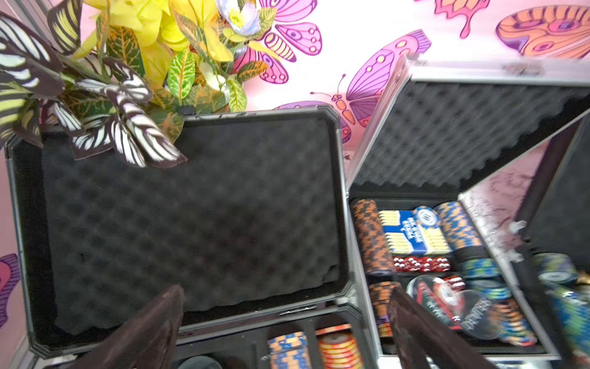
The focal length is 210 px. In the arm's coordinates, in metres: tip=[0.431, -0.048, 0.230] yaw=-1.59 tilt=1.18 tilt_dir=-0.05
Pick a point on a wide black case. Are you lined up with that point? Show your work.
Wide black case: pixel (232, 224)
Spot straight below the gripper: (276, 338)
Error right in the image: about -0.054 m
Error up in the image: about 0.095 m
Image right, in the arm's axes = (cos(yaw), sin(yaw)) = (cos(-1.59), sin(-1.59)) = (-0.019, -1.000)
Image up, in the arm's axes = (-sin(yaw), cos(yaw)) = (1.000, -0.019)
Move = error right * image right + error up * image up = -0.054 * (-0.019, -1.000) + 0.095 * (1.000, -0.019) = (0.096, 0.052) m
New position = tip + move = (0.431, -0.048) + (0.096, 0.052) = (0.527, 0.004) m
Length of the move = sqrt(0.096^2 + 0.052^2) = 0.109 m
Lined up (within 0.02 m)? 0.109 >= 0.02, so no
